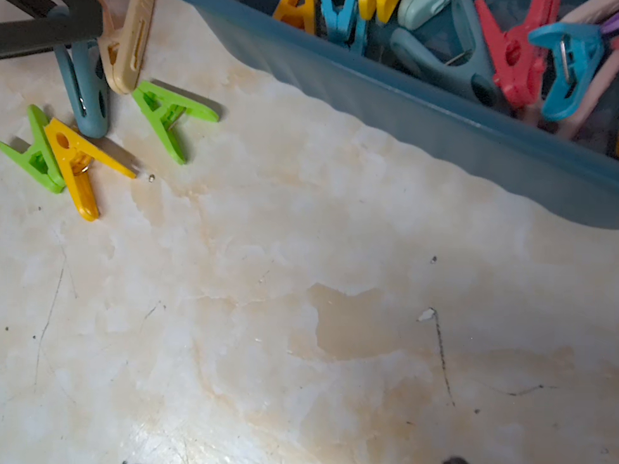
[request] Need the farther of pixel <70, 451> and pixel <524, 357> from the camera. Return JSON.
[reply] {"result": "pixel <70, 451>"}
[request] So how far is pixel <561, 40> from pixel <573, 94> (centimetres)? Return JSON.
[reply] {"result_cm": 1.9}
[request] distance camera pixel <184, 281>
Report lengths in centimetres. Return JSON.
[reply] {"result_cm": 19.9}
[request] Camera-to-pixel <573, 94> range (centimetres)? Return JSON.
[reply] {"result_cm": 15.9}
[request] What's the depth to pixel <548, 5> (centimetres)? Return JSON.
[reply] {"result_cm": 16.8}
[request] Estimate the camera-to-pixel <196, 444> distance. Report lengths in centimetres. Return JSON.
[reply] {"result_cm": 18.0}
